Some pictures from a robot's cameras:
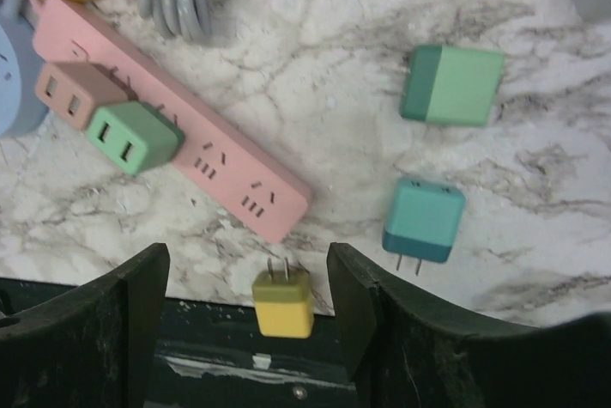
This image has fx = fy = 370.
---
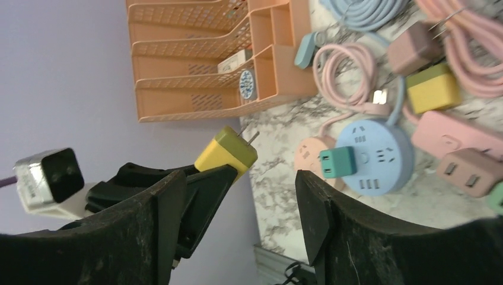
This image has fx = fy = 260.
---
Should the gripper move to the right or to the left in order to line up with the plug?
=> Right.
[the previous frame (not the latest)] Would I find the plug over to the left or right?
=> Right.
